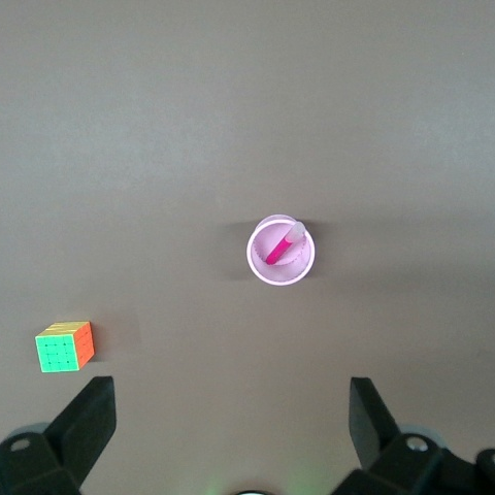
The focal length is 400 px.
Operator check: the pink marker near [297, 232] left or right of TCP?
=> I'm going with right.
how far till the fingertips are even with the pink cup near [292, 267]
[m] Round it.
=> Roughly 0.44 metres ahead of the tips.
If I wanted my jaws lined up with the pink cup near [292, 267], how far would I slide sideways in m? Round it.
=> Roughly 0.06 metres right for the pink cup near [292, 267].
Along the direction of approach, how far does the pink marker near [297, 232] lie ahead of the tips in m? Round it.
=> Something like 0.39 metres.
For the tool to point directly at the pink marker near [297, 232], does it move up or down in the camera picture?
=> Go up.
